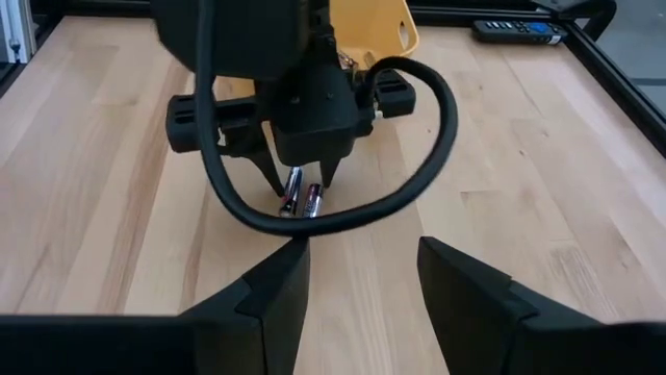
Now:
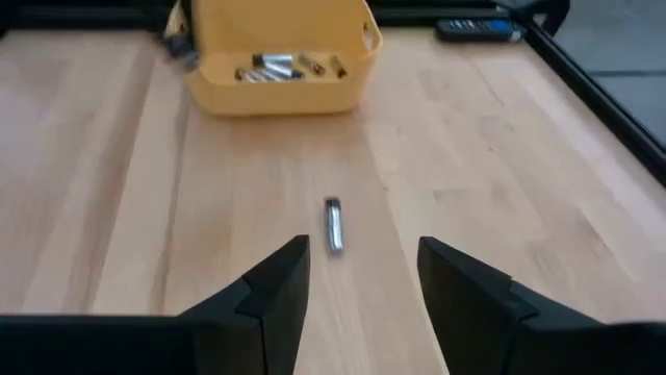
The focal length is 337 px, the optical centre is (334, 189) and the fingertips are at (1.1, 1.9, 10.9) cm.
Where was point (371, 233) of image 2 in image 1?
[396, 230]
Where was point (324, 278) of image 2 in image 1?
[348, 272]
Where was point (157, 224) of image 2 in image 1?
[192, 209]
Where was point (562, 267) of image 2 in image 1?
[588, 275]
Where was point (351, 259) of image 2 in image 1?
[376, 254]
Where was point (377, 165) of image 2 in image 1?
[406, 163]
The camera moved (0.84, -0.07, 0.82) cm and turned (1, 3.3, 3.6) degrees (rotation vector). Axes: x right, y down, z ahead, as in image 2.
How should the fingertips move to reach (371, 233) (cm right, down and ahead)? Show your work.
Same point in image 1: (396, 230)
Lens distortion: small
With the camera's turn undone = (396, 230) rotated by (-1, -3.3, -3.6) degrees = (379, 232)
Disparity in x = 379 - 371 = 8 px, too small to triangulate
Depth ≈ 28.9 cm
Right of the camera = (x - centre x) * depth / focal length = (371 - 334) * 28.9 / 337 = 3.2 cm
Down from the camera = (y - centre y) * depth / focal length = (233 - 189) * 28.9 / 337 = 3.8 cm
From the fingertips = (right, down, depth) - fingertips = (3.2, 3.8, 28.9) - (1.1, 1.9, 10.9) = (2.1, 1.9, 18.0) cm
Would closing now pinch that exact spot? no
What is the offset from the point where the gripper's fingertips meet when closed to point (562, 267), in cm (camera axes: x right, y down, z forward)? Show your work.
Same point in image 1: (588, 275)
Lens distortion: small
With the camera's turn undone = (588, 275) rotated by (-1, -3.3, -3.6) degrees = (565, 263)
Disparity in y = 263 - 267 = -4 px, too small to triangulate
Depth ≈ 28.2 cm
Right of the camera ≈ 19.4 cm
Down from the camera ≈ 6.6 cm
From the fingertips = (right, down, depth) - fingertips = (19.4, 6.6, 28.2) - (1.1, 1.9, 10.9) = (18.3, 4.7, 17.3) cm
Would closing now pinch that exact spot? no
